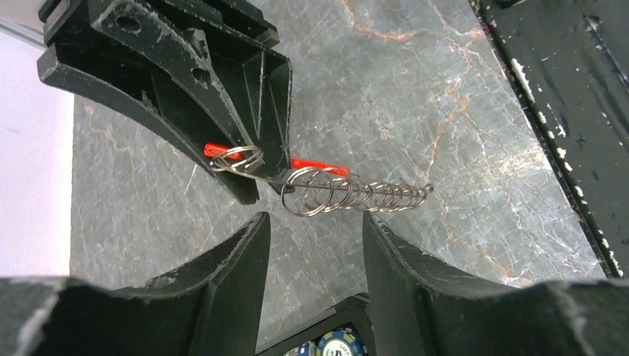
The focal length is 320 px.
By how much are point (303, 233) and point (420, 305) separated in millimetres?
294

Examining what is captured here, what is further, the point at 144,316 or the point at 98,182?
the point at 98,182

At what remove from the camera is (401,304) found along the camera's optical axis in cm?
7.7

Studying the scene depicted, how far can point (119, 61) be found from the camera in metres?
0.15

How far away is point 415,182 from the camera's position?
1.011 feet

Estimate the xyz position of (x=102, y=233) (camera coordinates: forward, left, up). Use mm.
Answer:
(522, 356, -89)

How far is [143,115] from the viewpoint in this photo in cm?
16.5

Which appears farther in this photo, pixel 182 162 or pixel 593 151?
pixel 182 162

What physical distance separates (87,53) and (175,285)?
0.424 ft

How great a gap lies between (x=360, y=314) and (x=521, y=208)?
0.520 ft

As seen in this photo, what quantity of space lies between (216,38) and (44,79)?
75 millimetres

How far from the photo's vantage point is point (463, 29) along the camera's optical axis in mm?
315

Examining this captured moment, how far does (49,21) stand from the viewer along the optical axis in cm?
13.3

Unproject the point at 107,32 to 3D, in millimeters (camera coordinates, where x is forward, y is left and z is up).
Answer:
(119, 79, 55)

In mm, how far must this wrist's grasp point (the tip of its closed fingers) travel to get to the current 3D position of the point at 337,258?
192

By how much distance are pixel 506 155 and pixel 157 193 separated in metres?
0.45

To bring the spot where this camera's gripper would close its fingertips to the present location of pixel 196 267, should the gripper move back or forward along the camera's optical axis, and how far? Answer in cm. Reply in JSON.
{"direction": "back", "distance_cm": 6.4}

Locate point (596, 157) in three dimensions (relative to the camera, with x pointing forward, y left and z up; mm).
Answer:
(248, -216, 17)

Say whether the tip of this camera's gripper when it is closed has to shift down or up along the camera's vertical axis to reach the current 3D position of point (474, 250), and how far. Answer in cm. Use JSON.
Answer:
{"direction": "down", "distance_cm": 4.3}

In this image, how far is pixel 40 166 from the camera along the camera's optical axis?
586mm

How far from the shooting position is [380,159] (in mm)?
328

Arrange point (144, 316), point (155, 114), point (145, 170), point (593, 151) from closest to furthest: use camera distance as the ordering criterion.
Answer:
point (144, 316), point (155, 114), point (593, 151), point (145, 170)

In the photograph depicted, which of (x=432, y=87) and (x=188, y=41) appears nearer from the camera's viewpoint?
(x=188, y=41)

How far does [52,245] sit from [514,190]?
0.71m

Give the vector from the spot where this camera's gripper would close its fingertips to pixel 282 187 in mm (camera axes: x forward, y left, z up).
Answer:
(33, 19, 14)

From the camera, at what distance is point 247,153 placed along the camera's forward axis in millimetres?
170

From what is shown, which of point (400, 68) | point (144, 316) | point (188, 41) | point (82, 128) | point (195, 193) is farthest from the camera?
point (82, 128)
